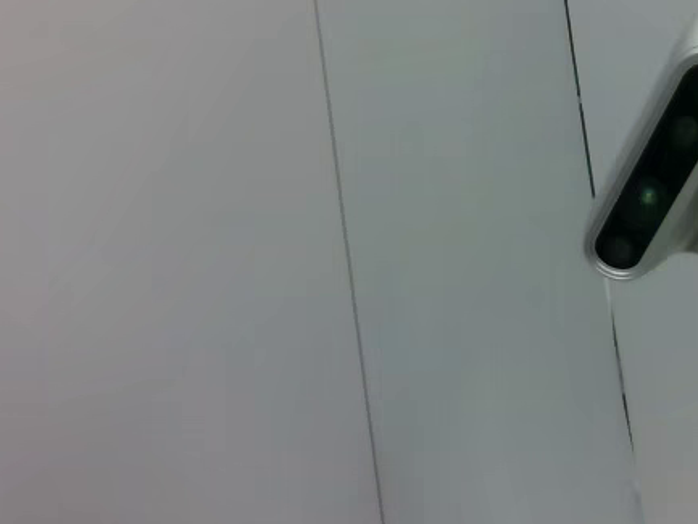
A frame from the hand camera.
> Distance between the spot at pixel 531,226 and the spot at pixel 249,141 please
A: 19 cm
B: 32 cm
B
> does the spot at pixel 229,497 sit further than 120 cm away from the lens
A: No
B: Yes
A
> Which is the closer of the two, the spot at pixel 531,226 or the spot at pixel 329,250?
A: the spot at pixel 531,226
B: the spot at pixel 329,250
B
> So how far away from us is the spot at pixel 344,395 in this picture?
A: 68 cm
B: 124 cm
A
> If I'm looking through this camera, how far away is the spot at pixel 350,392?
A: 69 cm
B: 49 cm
A
